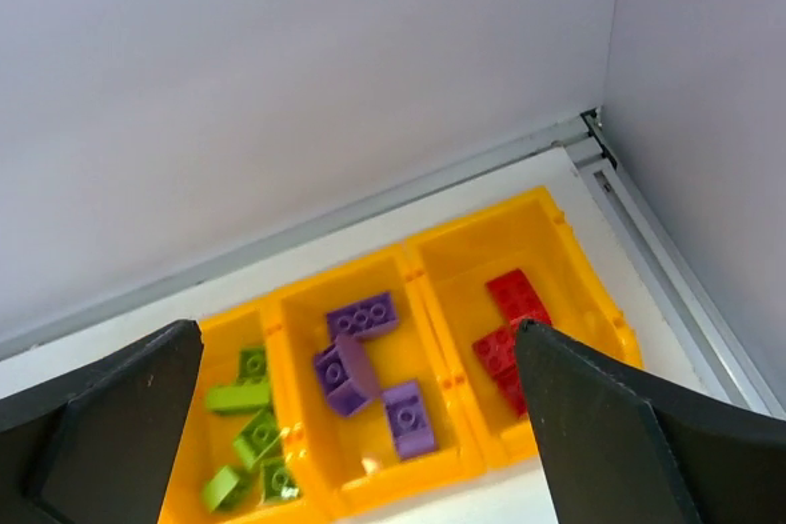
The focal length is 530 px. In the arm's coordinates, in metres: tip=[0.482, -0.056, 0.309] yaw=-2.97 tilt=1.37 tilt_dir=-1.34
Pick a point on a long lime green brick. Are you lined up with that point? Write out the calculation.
Long lime green brick: pixel (223, 492)
Where the gripper would land if lowered straight down: (469, 462)
Error right in the picture: about -0.196 m
Error up in the picture: about -0.015 m
Picture right, in the arm's axes = (cos(yaw), sin(yaw)) = (cos(-2.97), sin(-2.97)) = (-0.985, -0.171)
Picture up, in the arm's axes = (-sin(yaw), cos(yaw)) = (0.171, -0.985)
Move = error right * picture right + error up * picture up = -0.196 * (-0.985, -0.171) + (-0.015) * (0.171, -0.985) = (0.190, 0.048) m
New position = tip + move = (0.482, -0.056) + (0.190, 0.048) = (0.672, -0.008) m
Distance to move = sqrt(0.190^2 + 0.048^2) = 0.196 m
Lined up (within 0.02 m)? 0.196 >= 0.02, so no
